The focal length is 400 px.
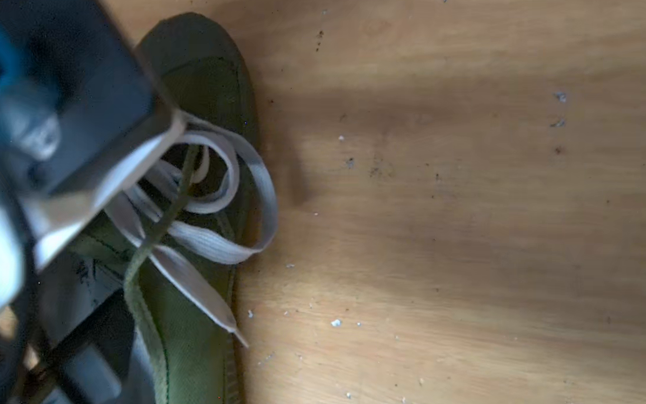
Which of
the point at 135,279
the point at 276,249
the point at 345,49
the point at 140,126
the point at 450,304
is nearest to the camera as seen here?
the point at 140,126

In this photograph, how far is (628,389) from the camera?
0.168m

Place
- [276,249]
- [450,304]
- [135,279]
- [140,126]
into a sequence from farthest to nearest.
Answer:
[276,249]
[450,304]
[135,279]
[140,126]

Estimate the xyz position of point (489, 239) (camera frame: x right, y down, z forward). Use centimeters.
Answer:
(6.9, 1.7, 19.1)

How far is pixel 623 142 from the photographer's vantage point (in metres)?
0.191

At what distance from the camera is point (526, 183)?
0.638ft

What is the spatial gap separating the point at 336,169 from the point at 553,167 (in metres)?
0.090

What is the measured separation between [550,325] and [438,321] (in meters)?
0.040

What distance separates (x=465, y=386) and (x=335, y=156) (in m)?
0.116

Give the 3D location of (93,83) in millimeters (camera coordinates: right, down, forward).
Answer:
(-52, -25, 84)

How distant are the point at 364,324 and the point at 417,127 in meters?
0.092

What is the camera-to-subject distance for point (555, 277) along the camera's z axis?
18.2 centimetres

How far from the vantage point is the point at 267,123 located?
232mm

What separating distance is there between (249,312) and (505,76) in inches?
6.19

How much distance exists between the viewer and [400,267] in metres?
0.196

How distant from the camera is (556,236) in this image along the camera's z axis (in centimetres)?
18.7

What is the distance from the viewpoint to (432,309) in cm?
18.8

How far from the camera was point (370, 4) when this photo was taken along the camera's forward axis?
0.772 feet

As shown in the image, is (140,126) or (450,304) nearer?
(140,126)

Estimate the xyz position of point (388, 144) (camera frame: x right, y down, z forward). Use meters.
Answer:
(0.029, -0.025, 0.213)

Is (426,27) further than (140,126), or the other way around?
(426,27)

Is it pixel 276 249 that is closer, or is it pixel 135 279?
pixel 135 279

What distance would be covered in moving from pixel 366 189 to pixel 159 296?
113 millimetres
